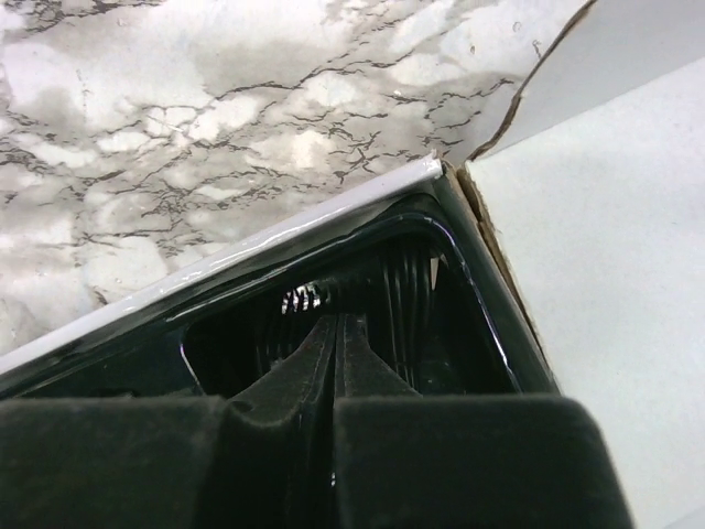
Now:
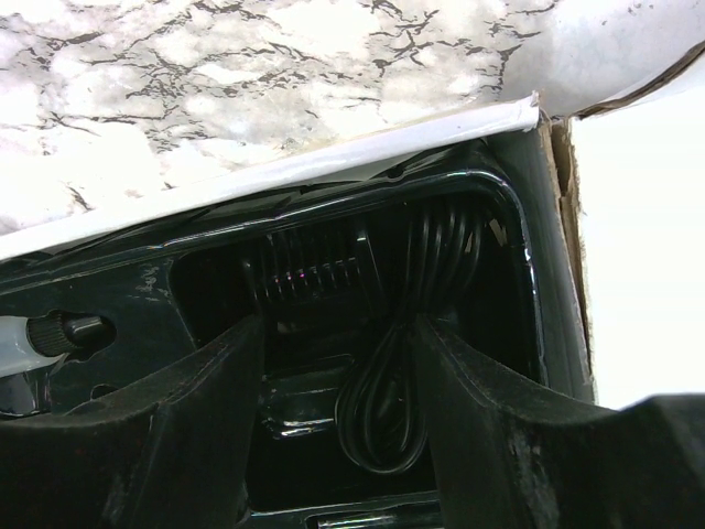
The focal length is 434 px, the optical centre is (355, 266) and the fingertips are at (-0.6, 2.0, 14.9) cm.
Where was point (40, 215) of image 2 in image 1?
[70, 316]
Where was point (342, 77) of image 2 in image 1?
[310, 187]
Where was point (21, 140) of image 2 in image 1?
[58, 256]
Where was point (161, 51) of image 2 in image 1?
[168, 179]
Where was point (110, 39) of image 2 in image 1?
[130, 174]
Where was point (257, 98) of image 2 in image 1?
[244, 208]
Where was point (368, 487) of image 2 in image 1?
out of view
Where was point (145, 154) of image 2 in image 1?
[156, 260]
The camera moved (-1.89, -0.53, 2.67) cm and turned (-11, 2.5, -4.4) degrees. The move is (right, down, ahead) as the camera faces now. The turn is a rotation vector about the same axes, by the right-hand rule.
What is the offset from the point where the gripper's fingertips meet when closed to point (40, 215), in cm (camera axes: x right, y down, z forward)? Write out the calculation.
Match in image 1: (70, 316)
Lens distortion: small
Without the rotation = (70, 316) rotated by (11, -2.5, 4.4) degrees = (42, 209)
Shift in y = 209 - 215 = -6 px, too small to triangulate
Depth: about 17.5 cm
Right of the camera: about -12.9 cm
Down from the camera: about -2.1 cm
Offset = (right, down, depth) - fingertips = (-12.9, -2.1, 17.5) - (-0.6, 2.0, 14.9) = (-12.3, -4.1, 2.6) cm
Would closing now pinch that exact spot? no
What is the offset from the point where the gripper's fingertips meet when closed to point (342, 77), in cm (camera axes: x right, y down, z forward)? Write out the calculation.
Match in image 1: (310, 187)
Lens distortion: small
Without the rotation = (310, 187) rotated by (11, -2.5, 4.4) degrees = (298, 92)
Shift in x = 298 - 342 = -44 px
Pixels from centre = 298 - 355 = -57 px
Depth = (focal length * move right - pixels from centre * move ahead) / shift = (434 * (-1.89) - (-57) * 2.67) / (-44) = (-820.26 - (-152.19)) / (-44) = -668.07 / (-44) = 15.2 cm
Right of the camera = (x - centre x) * depth / focal length = (342 - 355) * 15.2 / 434 = -0.5 cm
Down from the camera = (y - centre y) * depth / focal length = (77 - 266) * 15.2 / 434 = -6.6 cm
Offset = (right, down, depth) - fingertips = (-0.5, -6.6, 15.2) - (-0.6, 2.0, 14.9) = (0.1, -8.6, 0.3) cm
Would closing now pinch that exact spot? no
